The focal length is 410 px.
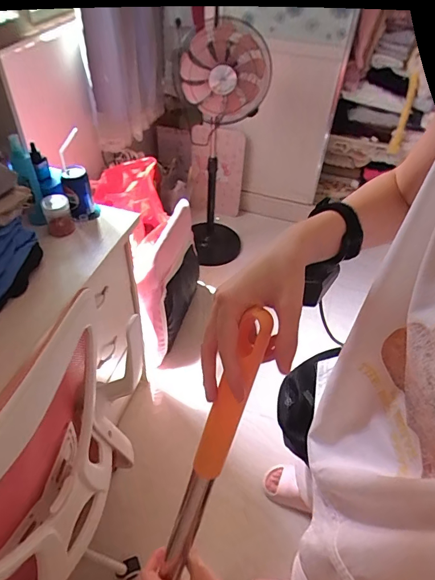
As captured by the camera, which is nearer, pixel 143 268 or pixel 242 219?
pixel 143 268

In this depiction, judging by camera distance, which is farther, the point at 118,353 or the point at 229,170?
the point at 229,170

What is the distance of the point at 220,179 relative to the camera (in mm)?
2034

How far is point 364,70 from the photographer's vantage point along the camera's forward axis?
1764 mm

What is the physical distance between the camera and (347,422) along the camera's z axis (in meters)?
0.444

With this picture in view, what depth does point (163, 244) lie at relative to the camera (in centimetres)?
139.4

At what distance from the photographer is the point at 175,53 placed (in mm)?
2088

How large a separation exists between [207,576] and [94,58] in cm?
153.7

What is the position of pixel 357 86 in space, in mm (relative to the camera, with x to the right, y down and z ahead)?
(624, -906, 1805)

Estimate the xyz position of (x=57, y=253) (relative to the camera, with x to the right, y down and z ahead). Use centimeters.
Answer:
(-36.0, -8.1, 91.1)

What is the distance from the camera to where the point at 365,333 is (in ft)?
1.256

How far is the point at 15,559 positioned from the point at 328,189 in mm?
2064

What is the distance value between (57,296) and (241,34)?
112.1 centimetres

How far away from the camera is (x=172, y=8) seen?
6.263 feet

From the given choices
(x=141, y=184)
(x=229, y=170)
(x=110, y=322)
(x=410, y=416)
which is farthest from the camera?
(x=229, y=170)

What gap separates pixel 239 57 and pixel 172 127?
1.013 m

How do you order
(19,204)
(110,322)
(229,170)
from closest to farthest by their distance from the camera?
(19,204) → (110,322) → (229,170)

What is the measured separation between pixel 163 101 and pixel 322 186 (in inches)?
36.88

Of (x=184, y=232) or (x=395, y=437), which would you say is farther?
(x=184, y=232)

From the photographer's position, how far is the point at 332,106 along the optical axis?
1.835 m

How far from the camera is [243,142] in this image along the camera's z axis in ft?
6.587

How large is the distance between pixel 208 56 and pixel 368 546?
58.82 inches

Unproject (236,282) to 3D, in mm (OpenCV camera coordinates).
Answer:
(15, -6, 329)
